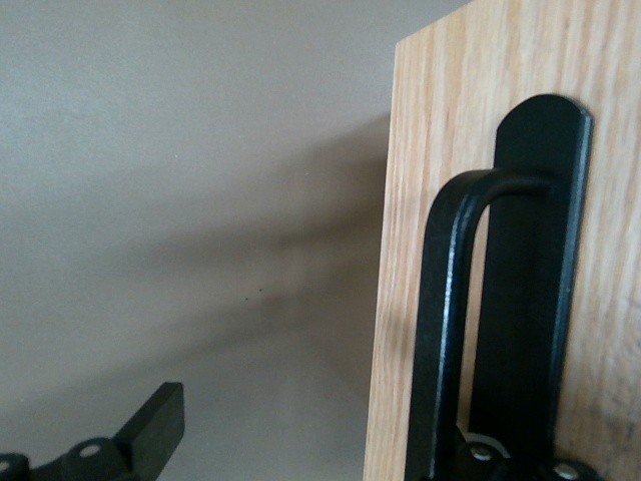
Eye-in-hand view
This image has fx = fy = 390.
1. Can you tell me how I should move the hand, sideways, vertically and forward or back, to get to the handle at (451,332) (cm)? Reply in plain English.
It's 4 cm to the right, 4 cm up and 6 cm back.
